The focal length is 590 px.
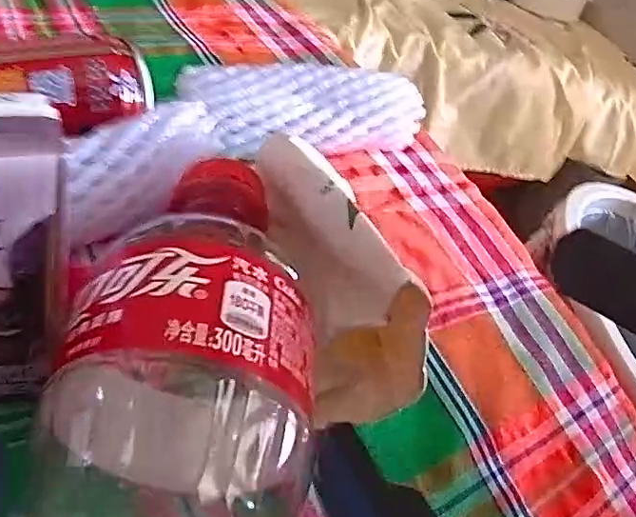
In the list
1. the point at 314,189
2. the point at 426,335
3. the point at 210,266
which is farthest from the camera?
the point at 314,189

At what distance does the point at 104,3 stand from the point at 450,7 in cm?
66.3

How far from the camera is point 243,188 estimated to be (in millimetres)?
171

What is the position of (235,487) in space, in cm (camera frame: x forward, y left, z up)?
(9.4, 1.3, -3.9)

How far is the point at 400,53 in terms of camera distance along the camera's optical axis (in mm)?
665

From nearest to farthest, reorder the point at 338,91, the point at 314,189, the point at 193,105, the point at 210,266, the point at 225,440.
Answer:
the point at 225,440
the point at 210,266
the point at 314,189
the point at 193,105
the point at 338,91

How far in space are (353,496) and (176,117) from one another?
0.135m

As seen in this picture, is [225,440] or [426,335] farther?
[426,335]

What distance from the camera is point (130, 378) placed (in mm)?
98

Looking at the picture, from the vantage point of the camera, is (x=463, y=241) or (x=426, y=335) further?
(x=463, y=241)

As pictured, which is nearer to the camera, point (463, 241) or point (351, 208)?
point (351, 208)

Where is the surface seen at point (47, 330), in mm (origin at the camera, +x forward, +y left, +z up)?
(124, 62, -17)

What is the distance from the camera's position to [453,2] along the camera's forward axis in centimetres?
86.7

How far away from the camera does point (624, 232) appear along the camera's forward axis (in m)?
0.402

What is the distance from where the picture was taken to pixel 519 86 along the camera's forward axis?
0.766 meters

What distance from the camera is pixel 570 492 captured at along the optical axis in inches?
7.39

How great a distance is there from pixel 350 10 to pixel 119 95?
53.8 cm

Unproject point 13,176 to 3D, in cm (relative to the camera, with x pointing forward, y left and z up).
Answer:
(9.9, 5.7, 1.6)

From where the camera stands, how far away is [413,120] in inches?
10.43

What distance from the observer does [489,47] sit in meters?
0.768

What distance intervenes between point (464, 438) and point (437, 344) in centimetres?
3.8

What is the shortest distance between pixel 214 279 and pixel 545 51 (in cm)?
91.4

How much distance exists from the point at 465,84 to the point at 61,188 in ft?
2.311
